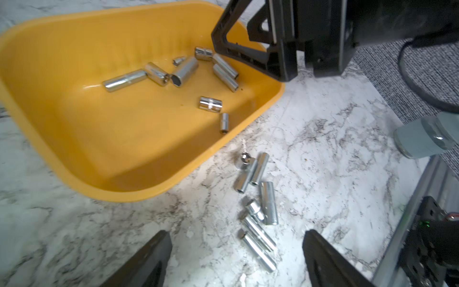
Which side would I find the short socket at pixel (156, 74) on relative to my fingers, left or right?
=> Pretty sure it's left.
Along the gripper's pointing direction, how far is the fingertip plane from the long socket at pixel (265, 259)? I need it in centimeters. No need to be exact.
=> About 4 cm, forward only.
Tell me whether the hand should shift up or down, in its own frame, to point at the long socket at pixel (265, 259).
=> You'd move down.
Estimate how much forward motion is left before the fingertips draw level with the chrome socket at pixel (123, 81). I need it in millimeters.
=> I'd say 129 mm.
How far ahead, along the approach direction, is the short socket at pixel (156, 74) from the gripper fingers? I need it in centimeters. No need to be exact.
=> Approx. 15 cm.
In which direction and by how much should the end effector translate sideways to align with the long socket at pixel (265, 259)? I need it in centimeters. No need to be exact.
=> Estimate: 3 cm right.
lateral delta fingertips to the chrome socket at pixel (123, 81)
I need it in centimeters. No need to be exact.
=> From here, 12 cm left.
